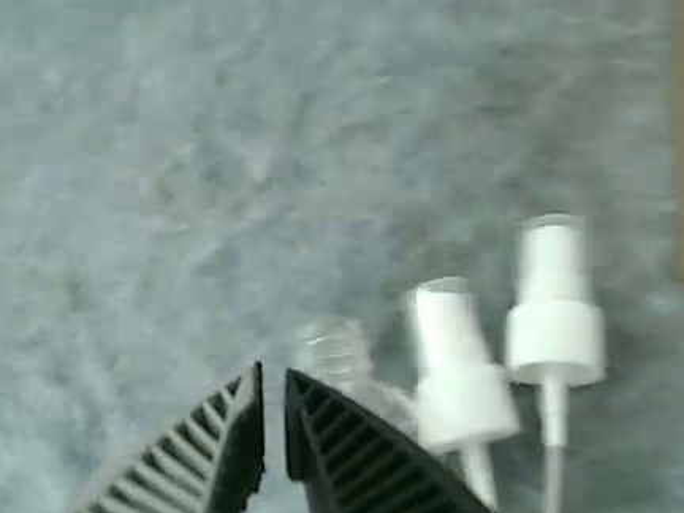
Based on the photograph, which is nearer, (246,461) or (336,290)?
(246,461)

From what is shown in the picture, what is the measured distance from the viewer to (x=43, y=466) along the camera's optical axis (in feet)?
0.56

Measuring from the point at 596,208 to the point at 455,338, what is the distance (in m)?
0.05

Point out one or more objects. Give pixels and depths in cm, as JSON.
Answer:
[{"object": "spray tops", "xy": [456, 371], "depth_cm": 16.3}]

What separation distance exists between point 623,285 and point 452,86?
0.219ft

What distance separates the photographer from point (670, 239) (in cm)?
18.3

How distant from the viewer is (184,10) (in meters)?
0.20

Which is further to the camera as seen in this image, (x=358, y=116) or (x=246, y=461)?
(x=358, y=116)

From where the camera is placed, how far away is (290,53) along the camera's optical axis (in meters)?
0.19

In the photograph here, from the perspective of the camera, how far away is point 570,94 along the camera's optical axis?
19.1cm

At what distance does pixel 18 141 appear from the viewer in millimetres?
192

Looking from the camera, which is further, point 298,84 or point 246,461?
point 298,84

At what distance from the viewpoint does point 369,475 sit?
10.2 cm

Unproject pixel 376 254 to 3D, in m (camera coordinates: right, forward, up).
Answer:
(0.009, 0.186, 0.001)

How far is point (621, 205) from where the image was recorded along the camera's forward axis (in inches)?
7.23

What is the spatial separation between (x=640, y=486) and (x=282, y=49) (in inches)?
5.57

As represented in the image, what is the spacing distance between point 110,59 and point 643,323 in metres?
0.15

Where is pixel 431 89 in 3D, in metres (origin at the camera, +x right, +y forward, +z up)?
(0.023, 0.192, 0.044)
